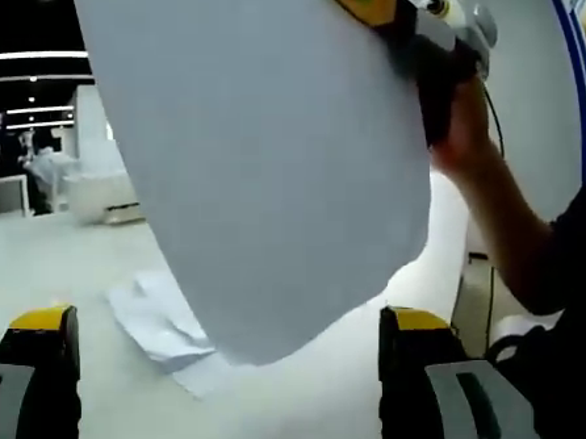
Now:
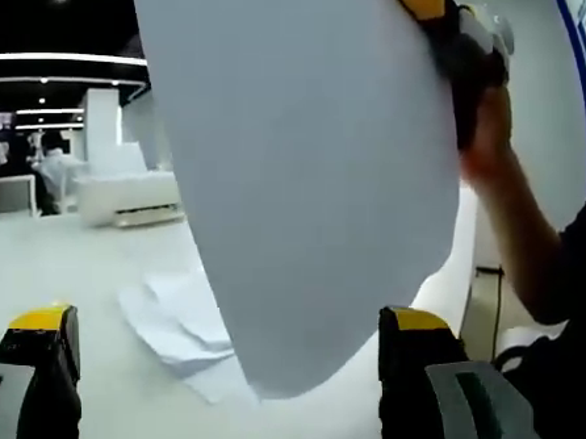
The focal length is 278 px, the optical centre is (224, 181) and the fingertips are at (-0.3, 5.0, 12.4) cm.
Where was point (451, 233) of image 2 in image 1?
[424, 225]
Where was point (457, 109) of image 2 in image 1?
[424, 107]
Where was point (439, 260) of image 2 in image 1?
[415, 249]
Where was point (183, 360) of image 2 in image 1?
[170, 357]
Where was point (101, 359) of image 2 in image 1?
[94, 356]
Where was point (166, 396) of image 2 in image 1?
[154, 391]
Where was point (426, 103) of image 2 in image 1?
[387, 104]
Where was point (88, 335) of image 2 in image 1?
[86, 334]
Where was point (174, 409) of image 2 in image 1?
[162, 404]
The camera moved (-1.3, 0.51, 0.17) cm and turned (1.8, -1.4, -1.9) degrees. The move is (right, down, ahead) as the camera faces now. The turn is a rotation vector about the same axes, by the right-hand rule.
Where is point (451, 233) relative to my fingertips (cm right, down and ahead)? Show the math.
Match in image 1: (424, 225)
Lens distortion: too large to triangulate
Depth by eye ≈ 16.9 cm
Right of the camera ≈ 18.8 cm
Down from the camera ≈ 4.3 cm
Offset = (right, down, depth) − fingertips = (18.8, 4.3, 16.9) − (-0.3, 5.0, 12.4) = (19.1, -0.7, 4.5) cm
If I closed now, would that point be between the fingertips? no
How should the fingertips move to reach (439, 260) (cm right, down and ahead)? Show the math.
Match in image 1: (415, 249)
Lens distortion: too large to triangulate
Depth by eye ≈ 16.5 cm
Right of the camera ≈ 17.2 cm
Down from the camera ≈ 6.3 cm
Offset = (right, down, depth) − fingertips = (17.2, 6.3, 16.5) − (-0.3, 5.0, 12.4) = (17.5, 1.3, 4.1) cm
If I closed now, would that point be between the fingertips? no
